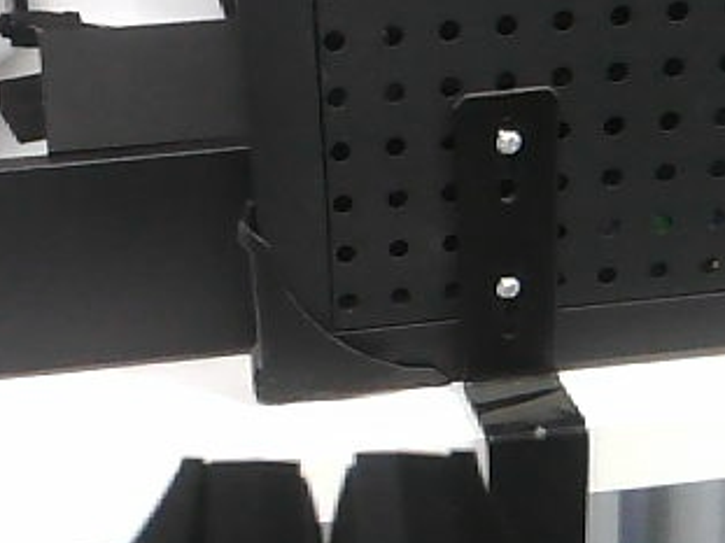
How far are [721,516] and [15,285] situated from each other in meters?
1.121

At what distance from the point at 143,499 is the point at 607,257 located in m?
0.157

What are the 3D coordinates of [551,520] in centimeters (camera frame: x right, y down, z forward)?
(5.6, 7.4, 34.4)

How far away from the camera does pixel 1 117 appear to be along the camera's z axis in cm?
55.3

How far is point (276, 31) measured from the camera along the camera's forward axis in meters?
0.310

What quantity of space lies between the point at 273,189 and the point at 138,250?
6.1cm

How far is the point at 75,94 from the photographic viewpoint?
0.364 metres

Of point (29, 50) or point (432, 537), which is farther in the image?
point (29, 50)

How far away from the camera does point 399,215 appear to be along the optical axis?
33.8 centimetres

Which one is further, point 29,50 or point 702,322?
point 29,50

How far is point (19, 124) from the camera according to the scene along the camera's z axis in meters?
0.547

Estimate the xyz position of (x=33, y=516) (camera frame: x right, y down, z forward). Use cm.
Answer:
(-9.6, 7.1, 33.4)

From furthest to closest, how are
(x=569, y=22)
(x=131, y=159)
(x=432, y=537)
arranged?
(x=131, y=159)
(x=569, y=22)
(x=432, y=537)

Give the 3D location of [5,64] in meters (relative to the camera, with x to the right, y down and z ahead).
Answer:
(-0.180, -0.105, 0.571)

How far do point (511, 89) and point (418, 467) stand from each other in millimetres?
230

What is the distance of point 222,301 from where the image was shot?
0.377 metres

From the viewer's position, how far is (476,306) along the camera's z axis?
1.147 ft

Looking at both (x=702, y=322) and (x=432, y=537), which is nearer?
(x=432, y=537)

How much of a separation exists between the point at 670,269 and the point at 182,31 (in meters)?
0.173

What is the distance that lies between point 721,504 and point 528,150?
3.418 feet

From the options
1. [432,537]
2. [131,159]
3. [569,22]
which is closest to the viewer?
[432,537]

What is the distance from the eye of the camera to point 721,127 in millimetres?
339

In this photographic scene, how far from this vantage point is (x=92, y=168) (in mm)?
352
